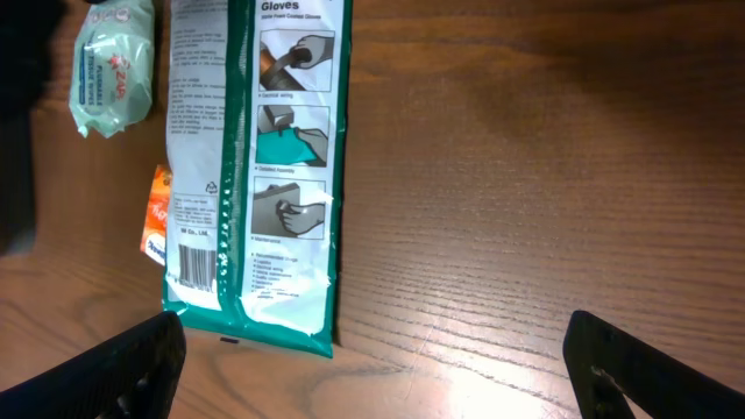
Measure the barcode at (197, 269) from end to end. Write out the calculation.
True size ≈ 3.0 cm
Edge pixels: (197, 249), (197, 289)
Apparent size = 289 - 249 = 40 px
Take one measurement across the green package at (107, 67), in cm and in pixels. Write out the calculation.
True size ≈ 6.2 cm
Edge pixels: (73, 67), (151, 69)
Apparent size = sqrt((151 - 73)^2 + (69 - 67)^2) = 78 px
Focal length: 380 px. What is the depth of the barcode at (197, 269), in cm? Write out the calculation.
Depth = focal length * true size / apparent size = 380 * 3.0 / 40 = 28.5 cm
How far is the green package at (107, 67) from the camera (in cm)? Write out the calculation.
Depth = focal length * true size / apparent size = 380 * 6.2 / 78 = 30.2 cm
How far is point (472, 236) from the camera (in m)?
0.21
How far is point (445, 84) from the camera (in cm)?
21.2
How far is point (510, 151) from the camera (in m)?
0.20
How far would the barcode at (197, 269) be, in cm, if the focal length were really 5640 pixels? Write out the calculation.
Depth = focal length * true size / apparent size = 5640 * 3.0 / 40 = 423.0 cm
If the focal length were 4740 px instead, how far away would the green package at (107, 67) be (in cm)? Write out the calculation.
Depth = focal length * true size / apparent size = 4740 * 6.2 / 78 = 376.8 cm
